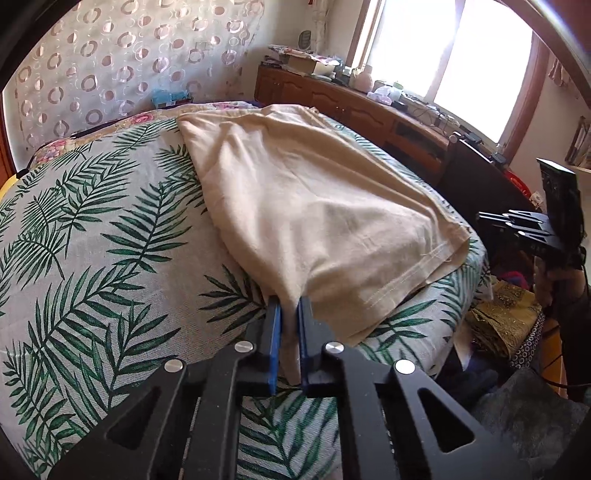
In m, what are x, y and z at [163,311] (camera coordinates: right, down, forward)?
(-0.078, 0.039, 0.122)

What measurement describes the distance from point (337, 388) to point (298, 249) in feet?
0.311

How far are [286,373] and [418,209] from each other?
8.42 inches

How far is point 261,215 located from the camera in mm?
163

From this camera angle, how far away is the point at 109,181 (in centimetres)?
18.2

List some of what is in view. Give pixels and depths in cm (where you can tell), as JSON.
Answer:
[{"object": "garment", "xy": [314, 206], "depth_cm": 17.9}, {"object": "bedspread", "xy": [92, 259]}]

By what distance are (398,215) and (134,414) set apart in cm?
22.8

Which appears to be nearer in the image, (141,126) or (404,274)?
(404,274)

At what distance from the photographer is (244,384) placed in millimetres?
65

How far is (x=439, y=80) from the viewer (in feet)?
3.341

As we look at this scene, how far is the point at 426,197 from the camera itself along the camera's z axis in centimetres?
23.3

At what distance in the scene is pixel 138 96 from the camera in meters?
1.241

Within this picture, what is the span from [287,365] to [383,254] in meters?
0.106

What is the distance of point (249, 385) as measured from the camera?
0.065 metres

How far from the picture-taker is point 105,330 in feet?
0.329

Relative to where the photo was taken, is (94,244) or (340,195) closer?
(94,244)

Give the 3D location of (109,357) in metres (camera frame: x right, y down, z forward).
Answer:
(-0.106, 0.064, 0.091)
